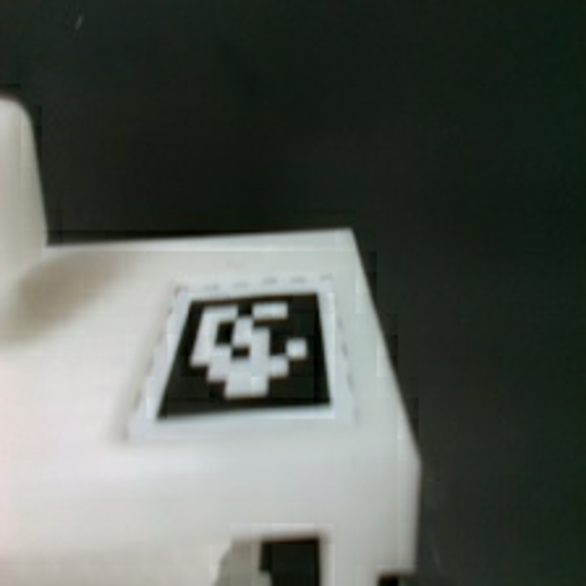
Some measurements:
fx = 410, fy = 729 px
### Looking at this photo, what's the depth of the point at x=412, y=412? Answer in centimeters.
~15 cm

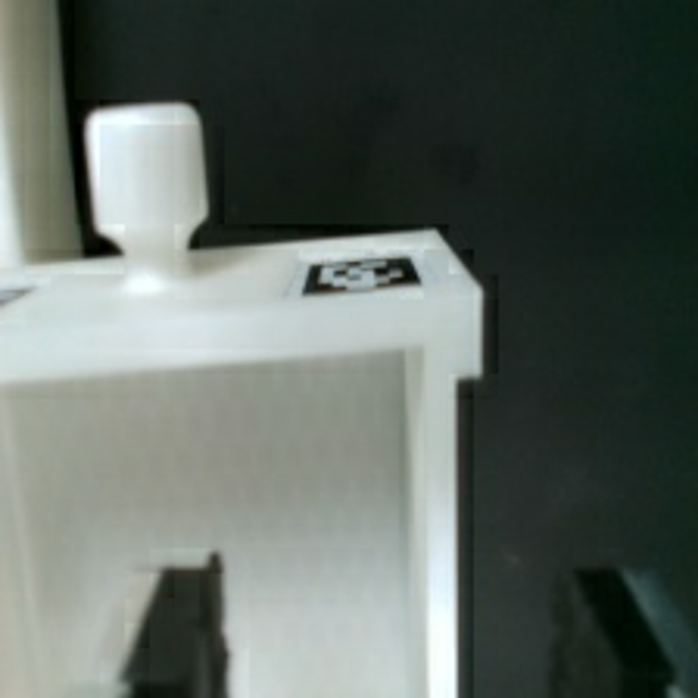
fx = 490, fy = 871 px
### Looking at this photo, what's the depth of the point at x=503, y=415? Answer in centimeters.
~17 cm

